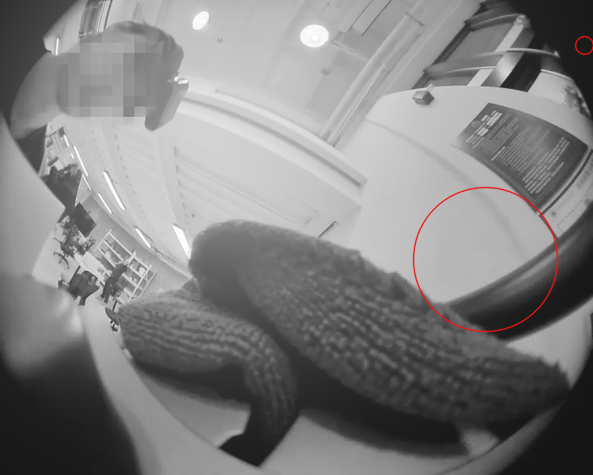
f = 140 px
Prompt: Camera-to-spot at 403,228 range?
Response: 0.51 metres

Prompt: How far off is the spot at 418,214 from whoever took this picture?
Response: 0.46 metres

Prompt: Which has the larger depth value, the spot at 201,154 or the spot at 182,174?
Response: The spot at 182,174

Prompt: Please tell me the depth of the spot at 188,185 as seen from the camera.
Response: 1.46 metres

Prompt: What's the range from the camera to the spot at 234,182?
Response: 1.30 metres

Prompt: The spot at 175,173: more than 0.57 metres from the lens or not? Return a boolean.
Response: True

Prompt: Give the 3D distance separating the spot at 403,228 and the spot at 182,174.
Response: 2.15 metres

